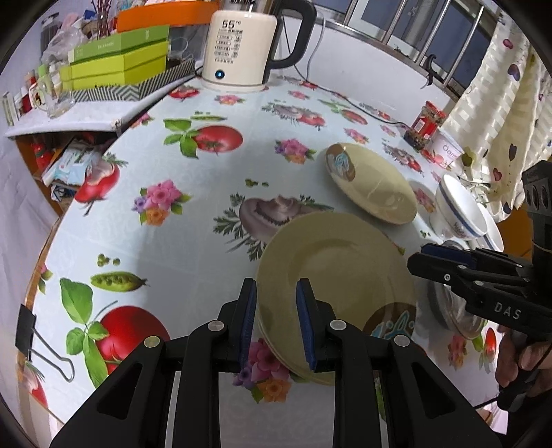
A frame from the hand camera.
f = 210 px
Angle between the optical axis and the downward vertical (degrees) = 37
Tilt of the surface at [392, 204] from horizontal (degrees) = 13
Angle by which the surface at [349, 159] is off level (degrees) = 14
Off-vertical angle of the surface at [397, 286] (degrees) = 63
